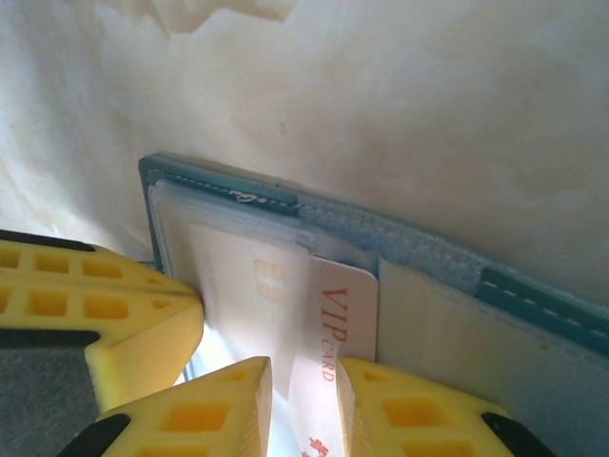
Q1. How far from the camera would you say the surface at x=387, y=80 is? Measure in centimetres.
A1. 6.5 centimeters

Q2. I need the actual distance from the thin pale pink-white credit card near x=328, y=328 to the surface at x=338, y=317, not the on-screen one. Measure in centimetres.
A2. 0.5 centimeters

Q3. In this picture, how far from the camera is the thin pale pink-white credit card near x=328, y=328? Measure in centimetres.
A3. 9.0 centimeters

